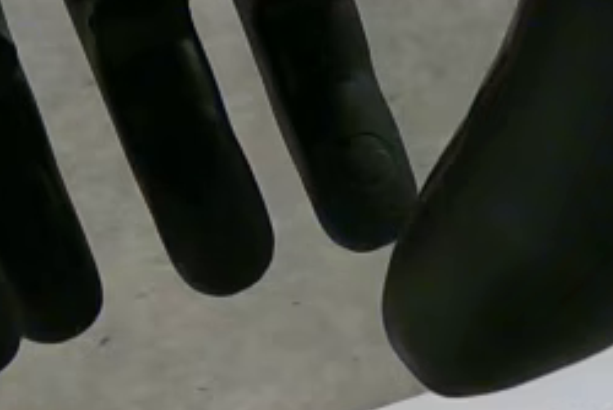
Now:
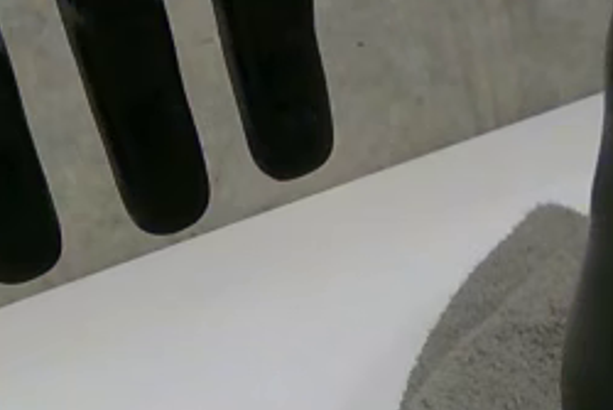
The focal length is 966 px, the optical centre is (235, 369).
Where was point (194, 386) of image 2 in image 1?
out of view
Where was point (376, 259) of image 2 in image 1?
out of view
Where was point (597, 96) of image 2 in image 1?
hidden
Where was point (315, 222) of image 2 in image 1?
out of view
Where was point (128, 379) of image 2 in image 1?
out of view
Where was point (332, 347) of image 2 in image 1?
out of view
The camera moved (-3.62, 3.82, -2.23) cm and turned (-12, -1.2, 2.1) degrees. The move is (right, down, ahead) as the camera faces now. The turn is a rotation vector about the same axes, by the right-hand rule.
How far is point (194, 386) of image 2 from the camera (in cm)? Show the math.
In image 1: out of view, so can't triangulate
Depth by eye ≈ 42.4 cm
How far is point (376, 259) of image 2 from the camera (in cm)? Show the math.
In image 1: out of view, so can't triangulate
Depth by eye ≈ 50.5 cm
